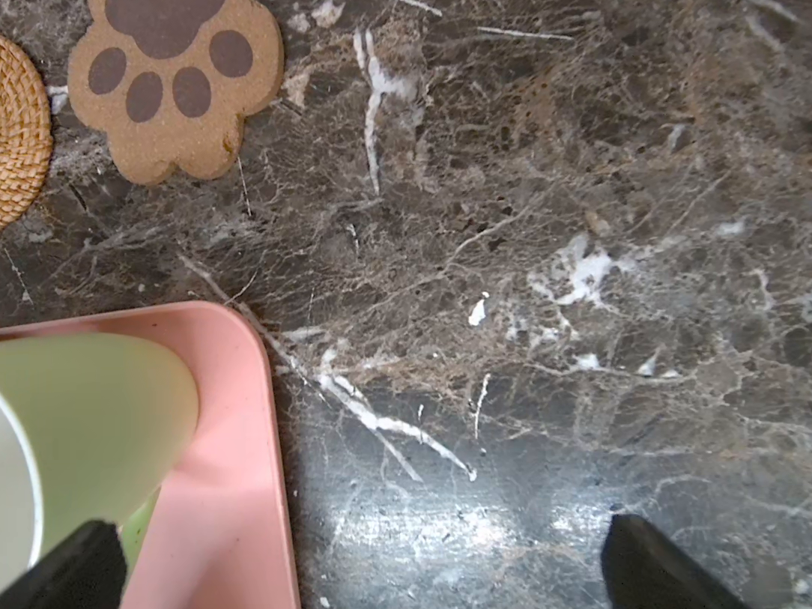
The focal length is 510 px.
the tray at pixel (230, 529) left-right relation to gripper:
left
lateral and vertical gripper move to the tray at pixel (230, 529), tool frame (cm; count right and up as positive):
-6.3, -13.5
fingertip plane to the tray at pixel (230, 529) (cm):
10.4
